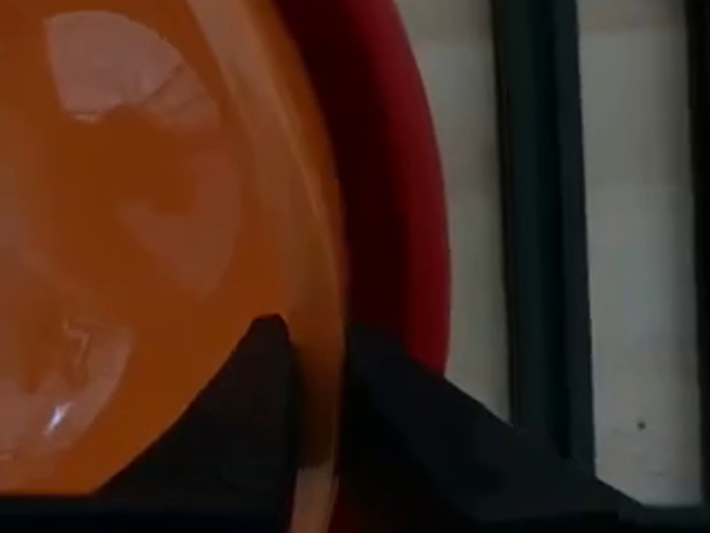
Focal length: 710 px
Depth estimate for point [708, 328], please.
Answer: 23.0 centimetres
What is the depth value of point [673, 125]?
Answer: 22.4 centimetres
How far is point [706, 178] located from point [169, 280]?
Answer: 16.5 centimetres
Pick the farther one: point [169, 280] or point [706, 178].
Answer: Point [706, 178]
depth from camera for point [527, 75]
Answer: 21.1 centimetres
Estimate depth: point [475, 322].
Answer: 22.7 centimetres
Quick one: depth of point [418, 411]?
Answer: 7.8 centimetres
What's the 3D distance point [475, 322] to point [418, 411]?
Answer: 15.2 centimetres
